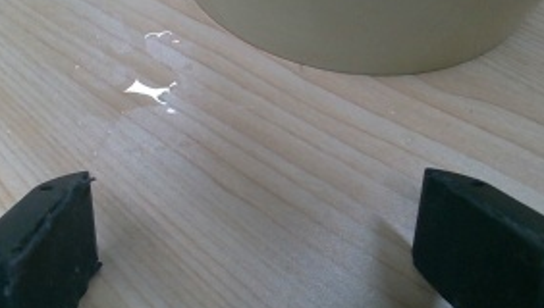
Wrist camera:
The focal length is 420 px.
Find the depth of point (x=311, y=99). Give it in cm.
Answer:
12.9 cm
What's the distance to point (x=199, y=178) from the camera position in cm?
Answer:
11.1 cm
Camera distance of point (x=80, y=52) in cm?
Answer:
12.9 cm
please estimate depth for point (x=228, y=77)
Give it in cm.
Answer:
13.0 cm
